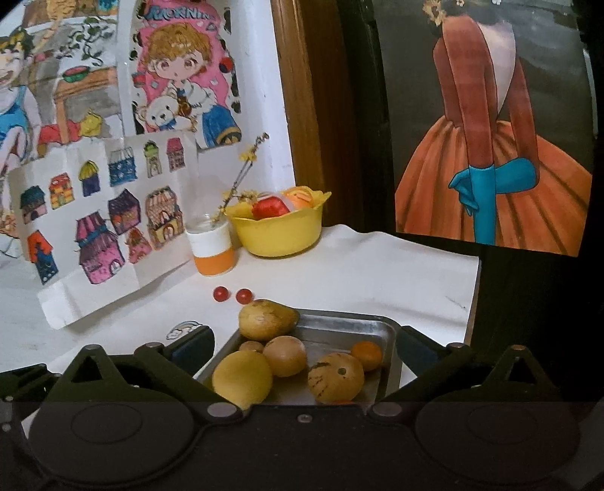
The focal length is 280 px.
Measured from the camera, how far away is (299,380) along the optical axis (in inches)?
10.94

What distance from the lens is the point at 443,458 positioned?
37mm

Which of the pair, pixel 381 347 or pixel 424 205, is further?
pixel 424 205

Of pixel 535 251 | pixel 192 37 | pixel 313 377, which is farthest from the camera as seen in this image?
pixel 535 251

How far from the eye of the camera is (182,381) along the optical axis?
0.217 feet

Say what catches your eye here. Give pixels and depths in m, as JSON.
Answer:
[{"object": "tablecloth", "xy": [377, 271], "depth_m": 0.465}, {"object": "bowl", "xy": [278, 233], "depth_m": 0.503}]

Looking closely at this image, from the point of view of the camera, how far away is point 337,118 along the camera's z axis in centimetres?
63.9

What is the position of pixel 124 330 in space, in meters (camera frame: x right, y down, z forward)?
(-0.295, 0.113, 0.382)

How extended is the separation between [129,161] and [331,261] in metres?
0.40

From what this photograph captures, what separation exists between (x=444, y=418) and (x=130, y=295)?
1.675ft

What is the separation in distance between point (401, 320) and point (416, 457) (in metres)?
0.32

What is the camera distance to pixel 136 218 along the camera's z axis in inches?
16.31

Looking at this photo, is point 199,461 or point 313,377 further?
point 313,377

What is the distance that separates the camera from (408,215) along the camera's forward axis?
0.78 m

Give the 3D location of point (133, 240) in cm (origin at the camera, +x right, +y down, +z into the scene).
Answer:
(-28.9, -3.5, 41.2)

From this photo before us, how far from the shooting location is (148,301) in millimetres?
454

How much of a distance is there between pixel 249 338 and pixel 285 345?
6.9 cm

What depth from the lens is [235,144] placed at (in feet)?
1.90
